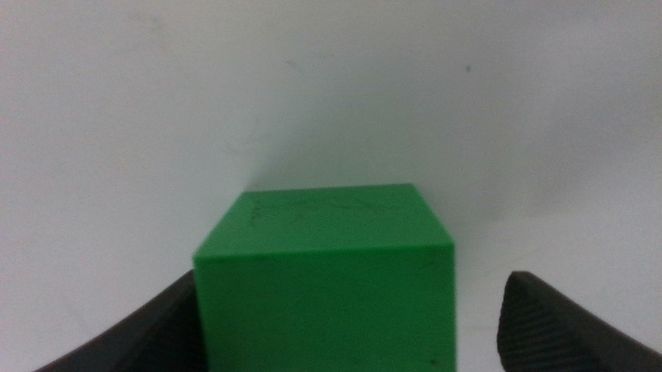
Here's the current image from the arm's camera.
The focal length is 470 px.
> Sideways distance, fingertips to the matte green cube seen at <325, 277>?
left: 0.8 cm
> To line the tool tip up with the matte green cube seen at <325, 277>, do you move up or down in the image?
up
